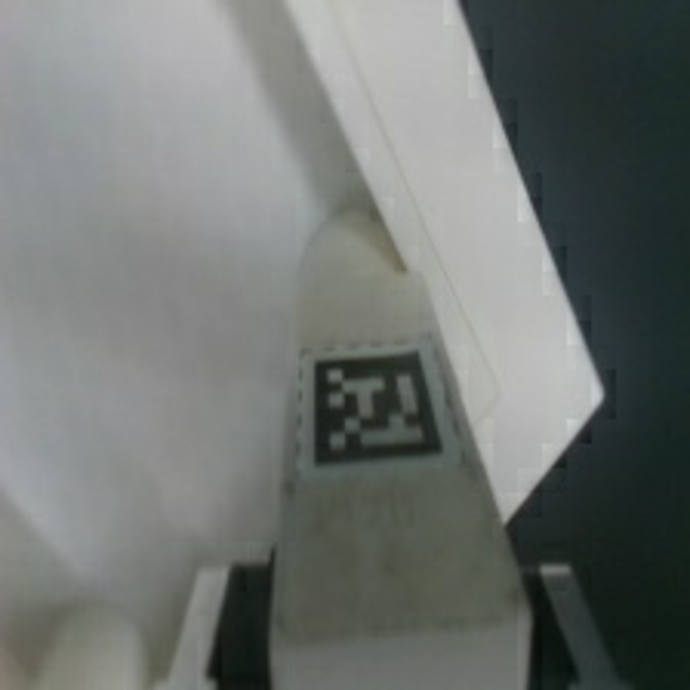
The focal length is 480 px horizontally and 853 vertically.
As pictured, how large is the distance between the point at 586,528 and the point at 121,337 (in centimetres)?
15.5

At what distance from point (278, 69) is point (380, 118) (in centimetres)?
3.4

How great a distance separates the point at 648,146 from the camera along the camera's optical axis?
0.454 ft

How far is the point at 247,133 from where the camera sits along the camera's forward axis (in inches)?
5.00

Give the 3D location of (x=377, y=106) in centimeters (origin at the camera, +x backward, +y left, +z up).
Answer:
(-10.2, -0.6, 2.8)

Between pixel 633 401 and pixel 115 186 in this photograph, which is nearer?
pixel 115 186

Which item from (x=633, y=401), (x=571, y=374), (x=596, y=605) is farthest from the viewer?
(x=596, y=605)

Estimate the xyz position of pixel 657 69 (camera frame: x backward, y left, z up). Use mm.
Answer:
(-133, -84, 42)

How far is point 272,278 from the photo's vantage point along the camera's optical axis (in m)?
0.137

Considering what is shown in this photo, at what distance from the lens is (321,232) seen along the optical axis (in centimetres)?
13.1

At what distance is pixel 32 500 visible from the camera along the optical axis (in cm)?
15.0

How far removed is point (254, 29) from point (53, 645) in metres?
0.129

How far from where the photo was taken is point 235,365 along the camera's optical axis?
0.142 m

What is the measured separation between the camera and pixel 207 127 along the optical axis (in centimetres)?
12.6

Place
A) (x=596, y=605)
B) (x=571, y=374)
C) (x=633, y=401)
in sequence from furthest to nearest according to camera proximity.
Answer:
1. (x=596, y=605)
2. (x=633, y=401)
3. (x=571, y=374)

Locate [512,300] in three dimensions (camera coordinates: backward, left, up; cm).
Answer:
(-11.5, -3.9, 0.5)

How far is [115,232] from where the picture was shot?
132 mm

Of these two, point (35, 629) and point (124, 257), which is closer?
point (124, 257)

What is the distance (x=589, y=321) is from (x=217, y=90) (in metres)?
0.116

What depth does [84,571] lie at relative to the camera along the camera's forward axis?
0.157m

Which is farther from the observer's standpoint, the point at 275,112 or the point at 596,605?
the point at 596,605

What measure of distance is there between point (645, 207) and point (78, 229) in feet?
0.524

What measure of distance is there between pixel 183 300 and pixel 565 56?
0.111 meters
